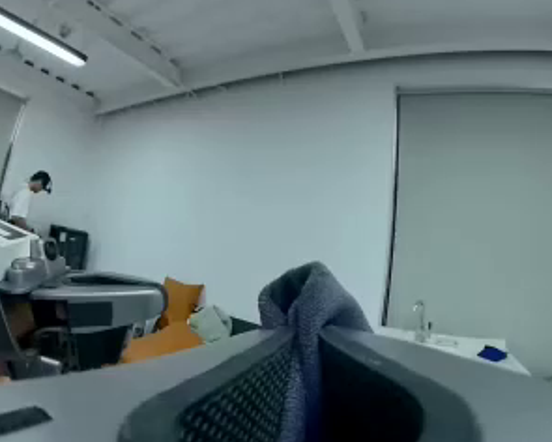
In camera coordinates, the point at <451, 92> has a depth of 171 cm.
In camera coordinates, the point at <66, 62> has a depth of 260 cm.
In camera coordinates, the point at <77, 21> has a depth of 167 cm.
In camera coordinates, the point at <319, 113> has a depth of 204 cm.
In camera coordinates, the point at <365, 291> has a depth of 172 cm.
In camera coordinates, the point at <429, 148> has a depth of 177 cm.
